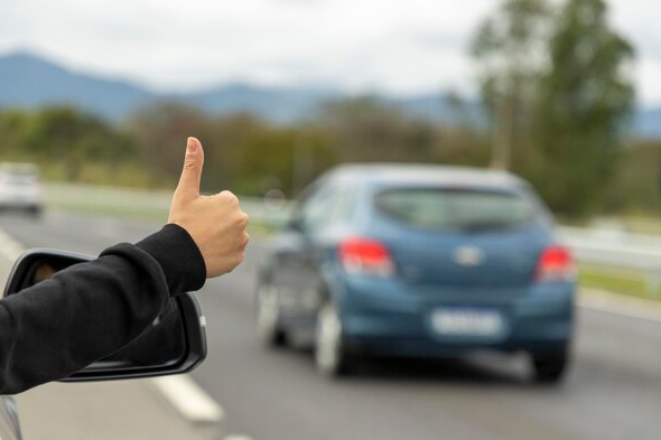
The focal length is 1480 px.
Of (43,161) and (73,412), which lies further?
(43,161)

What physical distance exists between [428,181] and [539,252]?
938 mm

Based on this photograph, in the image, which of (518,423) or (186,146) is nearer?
(186,146)

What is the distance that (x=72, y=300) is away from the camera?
6.98 ft

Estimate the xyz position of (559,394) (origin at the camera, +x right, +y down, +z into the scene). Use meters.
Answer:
(1.58, 1.20, 10.20)

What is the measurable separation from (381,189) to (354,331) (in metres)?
1.17

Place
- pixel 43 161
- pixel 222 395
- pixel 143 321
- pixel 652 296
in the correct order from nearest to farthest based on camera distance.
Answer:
1. pixel 143 321
2. pixel 222 395
3. pixel 652 296
4. pixel 43 161

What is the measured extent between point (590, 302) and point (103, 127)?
61.4 m

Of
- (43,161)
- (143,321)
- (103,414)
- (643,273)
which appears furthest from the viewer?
(43,161)

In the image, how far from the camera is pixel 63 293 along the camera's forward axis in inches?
83.9

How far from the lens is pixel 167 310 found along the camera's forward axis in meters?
2.62

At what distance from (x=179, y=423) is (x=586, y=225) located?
225 ft

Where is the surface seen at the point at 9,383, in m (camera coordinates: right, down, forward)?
(-0.45, 0.23, 2.07)

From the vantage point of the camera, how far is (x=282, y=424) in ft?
28.1

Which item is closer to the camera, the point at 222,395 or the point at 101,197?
the point at 222,395

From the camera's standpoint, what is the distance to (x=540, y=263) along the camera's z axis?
1027cm

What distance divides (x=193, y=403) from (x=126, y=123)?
163 ft

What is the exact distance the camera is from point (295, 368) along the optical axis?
11146 millimetres

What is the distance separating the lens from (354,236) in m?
10.4

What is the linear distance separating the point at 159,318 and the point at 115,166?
61.3 m

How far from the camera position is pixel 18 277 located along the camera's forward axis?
255cm

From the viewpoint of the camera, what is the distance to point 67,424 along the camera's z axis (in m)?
7.46

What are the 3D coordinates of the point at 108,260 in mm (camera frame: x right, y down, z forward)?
(-332, 60, 2214)
